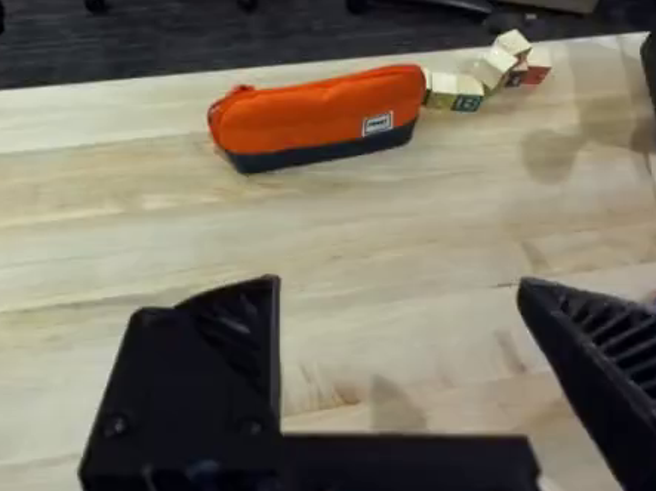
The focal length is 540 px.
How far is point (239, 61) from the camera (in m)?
1.729
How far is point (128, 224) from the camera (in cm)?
56.2
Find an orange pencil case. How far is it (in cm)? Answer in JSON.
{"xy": [341, 117], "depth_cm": 55.2}
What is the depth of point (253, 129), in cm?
54.4
